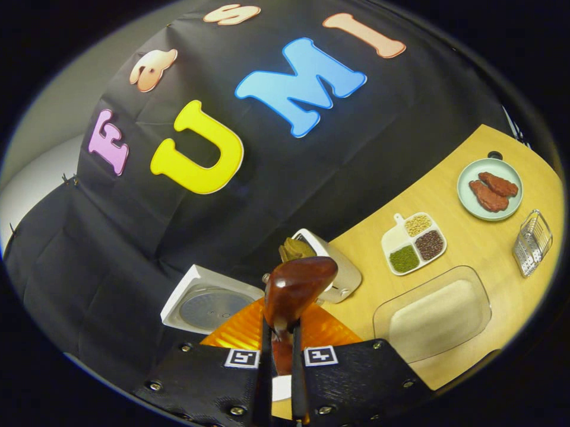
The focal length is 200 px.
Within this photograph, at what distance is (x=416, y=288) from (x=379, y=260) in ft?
0.530

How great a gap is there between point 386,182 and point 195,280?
27.00 inches

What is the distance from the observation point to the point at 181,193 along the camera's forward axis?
2.079ft

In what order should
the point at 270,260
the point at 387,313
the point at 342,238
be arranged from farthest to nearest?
the point at 270,260 → the point at 342,238 → the point at 387,313

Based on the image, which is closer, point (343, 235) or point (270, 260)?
point (343, 235)

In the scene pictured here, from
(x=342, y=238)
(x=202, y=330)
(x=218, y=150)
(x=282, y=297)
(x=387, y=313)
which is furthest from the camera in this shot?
(x=342, y=238)

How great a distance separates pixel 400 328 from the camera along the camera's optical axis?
0.276 metres

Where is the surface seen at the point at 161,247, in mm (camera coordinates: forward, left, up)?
(746, 582, -179)

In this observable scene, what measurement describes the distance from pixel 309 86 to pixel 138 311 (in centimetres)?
135.7

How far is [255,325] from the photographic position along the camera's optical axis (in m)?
0.090

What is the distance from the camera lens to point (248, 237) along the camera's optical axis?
75.3 cm

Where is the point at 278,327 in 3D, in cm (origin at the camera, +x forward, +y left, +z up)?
(9.2, 0.3, -7.4)

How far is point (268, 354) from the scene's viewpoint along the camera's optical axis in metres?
0.063

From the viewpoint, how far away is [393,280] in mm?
404

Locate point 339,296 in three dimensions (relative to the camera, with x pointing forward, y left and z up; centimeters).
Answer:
(45.2, -14.9, -25.3)

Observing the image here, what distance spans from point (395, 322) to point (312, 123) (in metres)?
0.660

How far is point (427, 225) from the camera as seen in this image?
401mm

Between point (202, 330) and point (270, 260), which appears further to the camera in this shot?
point (270, 260)

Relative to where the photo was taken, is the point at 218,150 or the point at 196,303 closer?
the point at 196,303

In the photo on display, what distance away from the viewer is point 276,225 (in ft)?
2.394

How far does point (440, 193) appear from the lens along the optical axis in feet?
1.368

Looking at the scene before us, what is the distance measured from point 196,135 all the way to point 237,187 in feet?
0.834

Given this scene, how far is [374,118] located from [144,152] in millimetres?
824
